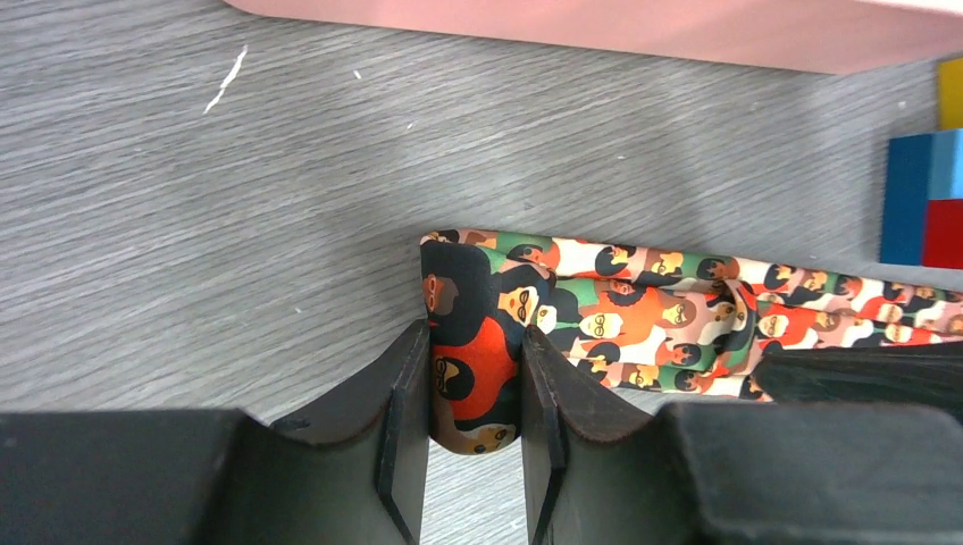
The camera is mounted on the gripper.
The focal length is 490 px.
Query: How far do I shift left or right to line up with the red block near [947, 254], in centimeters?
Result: right by 22.0 centimetres
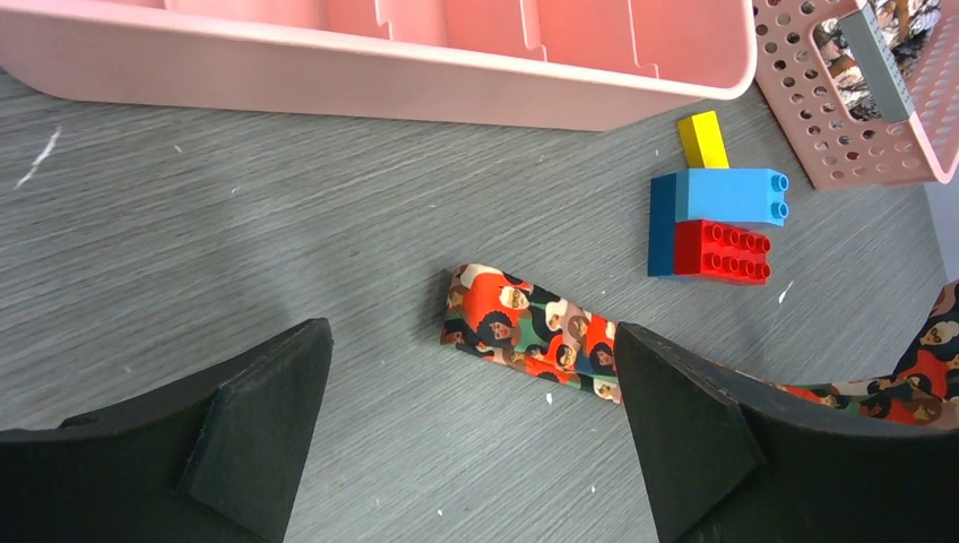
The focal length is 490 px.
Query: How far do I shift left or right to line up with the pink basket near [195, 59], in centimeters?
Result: left by 7.9 centimetres
